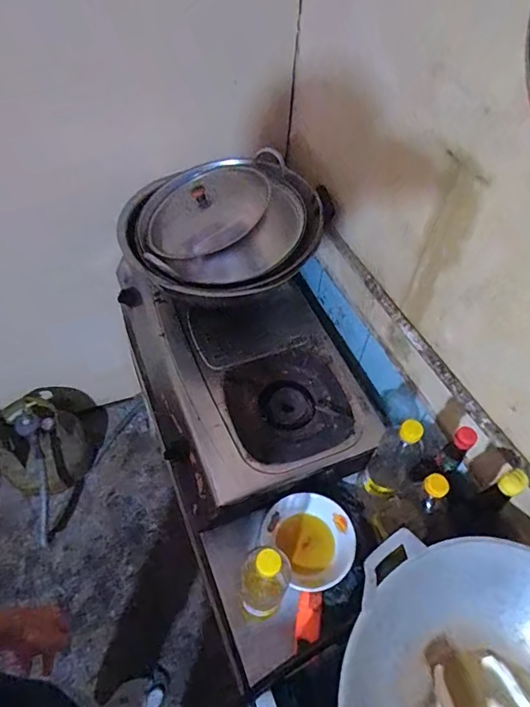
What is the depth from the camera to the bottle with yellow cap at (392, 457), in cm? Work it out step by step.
Edges: (416, 419), (374, 495)
Actual span across the view: about 14.5 cm
Apparent span = sqrt((416 - 374)^2 + (495 - 419)^2) = 87 px
Focal length: about 470 px
Depth = focal length * actual span / apparent span = 470 * 14.5 / 87 = 78.3 cm
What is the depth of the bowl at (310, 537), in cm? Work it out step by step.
Edges: (308, 492), (308, 592)
Actual span across the view: about 17.4 cm
Apparent span = 592 - 492 = 100 px
Depth = focal length * actual span / apparent span = 470 * 17.4 / 100 = 81.8 cm
